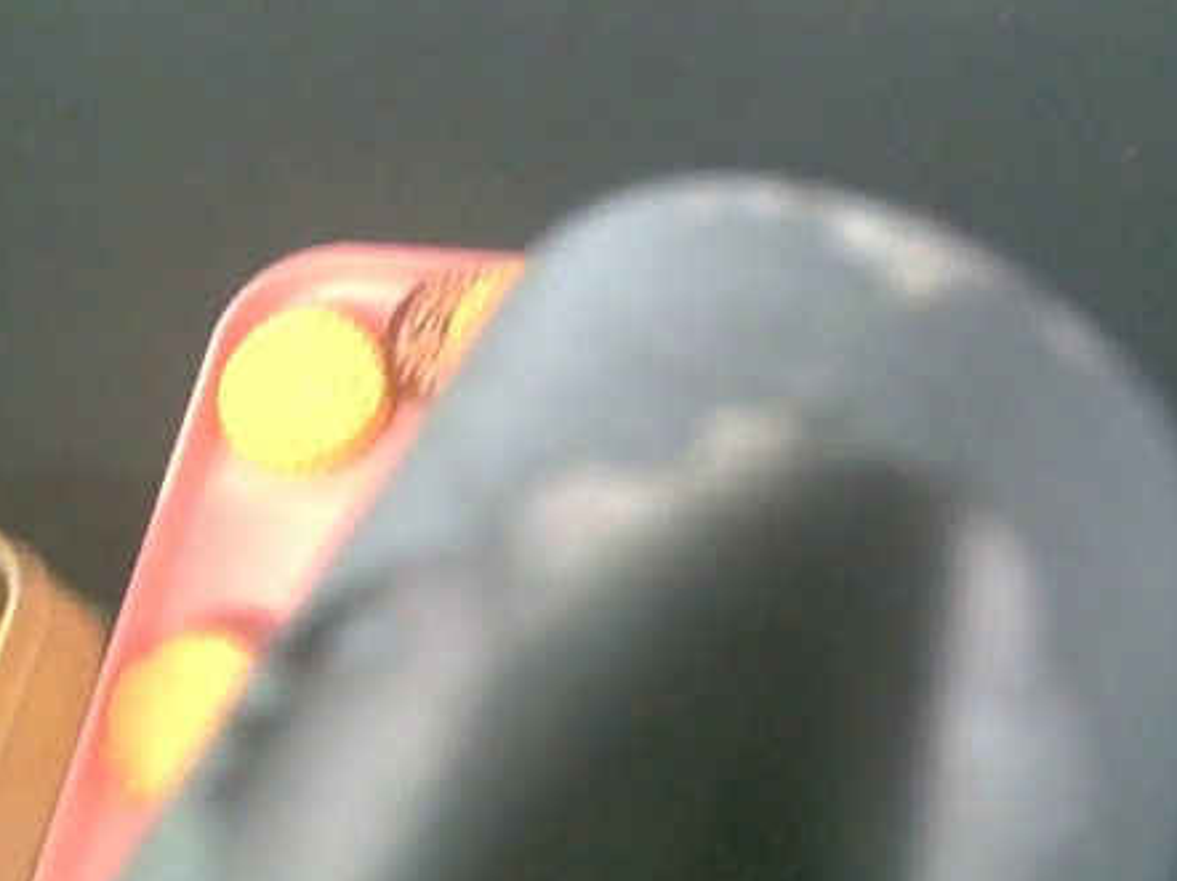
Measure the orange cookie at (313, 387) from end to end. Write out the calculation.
Physical size ~ 4.7 cm
Opposite edges: (224, 432), (383, 353)
Size in the image = sqrt((383 - 224)**2 + (432 - 353)**2) = 178 px
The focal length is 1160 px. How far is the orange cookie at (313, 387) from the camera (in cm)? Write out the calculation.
Distance from the camera = focal length * physical size / size in the image = 1160 * 4.7 / 178 = 30.6 cm
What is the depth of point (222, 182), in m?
0.370
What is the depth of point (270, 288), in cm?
33.4
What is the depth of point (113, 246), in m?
0.359
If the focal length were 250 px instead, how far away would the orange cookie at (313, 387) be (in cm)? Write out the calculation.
Distance from the camera = focal length * physical size / size in the image = 250 * 4.7 / 178 = 6.6 cm
